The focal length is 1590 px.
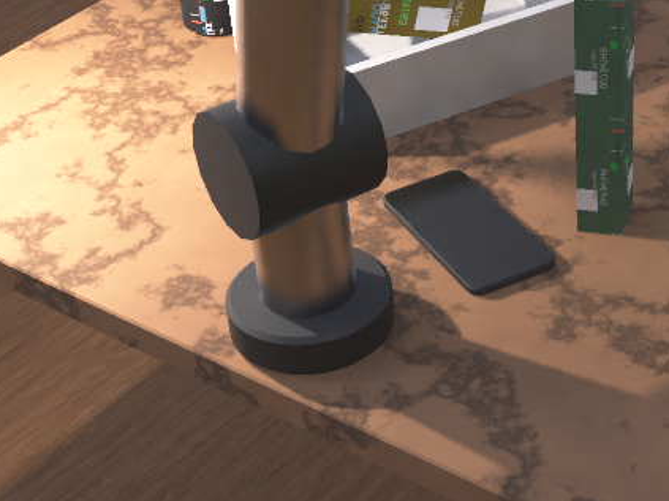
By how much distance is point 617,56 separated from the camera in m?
1.160

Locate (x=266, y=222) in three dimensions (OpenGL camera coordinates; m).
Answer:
(-0.046, 0.019, -1.070)

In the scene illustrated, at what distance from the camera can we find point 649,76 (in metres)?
1.450

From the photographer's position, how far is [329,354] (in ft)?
3.734

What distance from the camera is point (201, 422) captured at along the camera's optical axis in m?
2.253

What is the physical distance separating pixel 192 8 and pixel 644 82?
0.454 metres

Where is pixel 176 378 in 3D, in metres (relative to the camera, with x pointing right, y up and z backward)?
(-0.231, -0.187, -2.339)

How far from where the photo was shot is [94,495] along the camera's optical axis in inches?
84.83

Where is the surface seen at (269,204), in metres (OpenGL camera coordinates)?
(-0.043, 0.031, -1.060)

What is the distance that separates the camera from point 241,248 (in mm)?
1289

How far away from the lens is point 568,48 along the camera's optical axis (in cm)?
144.8

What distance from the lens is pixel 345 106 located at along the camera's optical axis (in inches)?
42.45

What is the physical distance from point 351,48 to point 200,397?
2.901 ft

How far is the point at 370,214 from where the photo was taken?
1.312m
